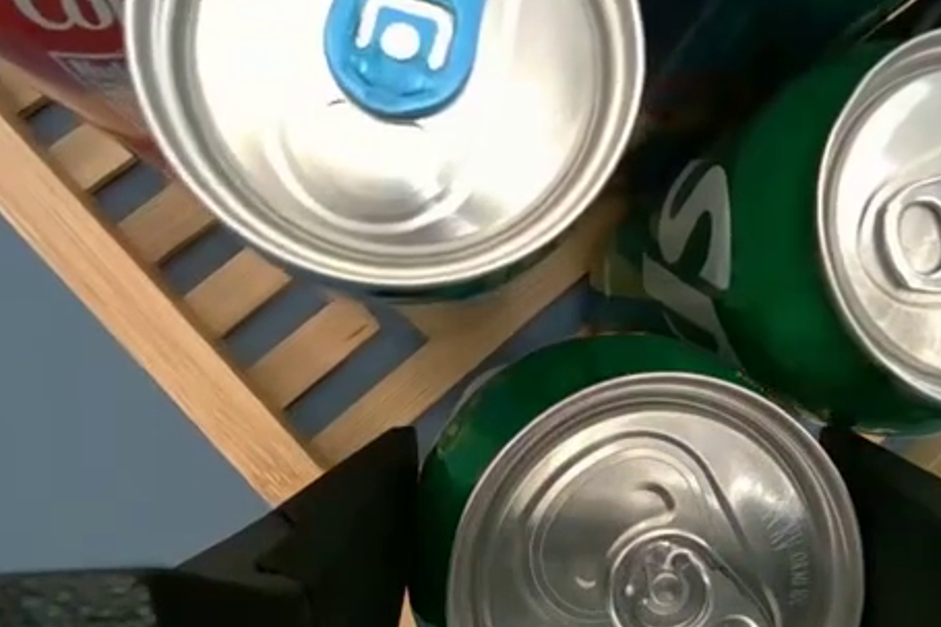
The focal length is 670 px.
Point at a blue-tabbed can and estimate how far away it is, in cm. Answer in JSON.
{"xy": [385, 114], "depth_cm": 6.5}
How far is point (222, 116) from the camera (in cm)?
6.4
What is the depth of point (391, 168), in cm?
6.5
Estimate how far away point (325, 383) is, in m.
0.189
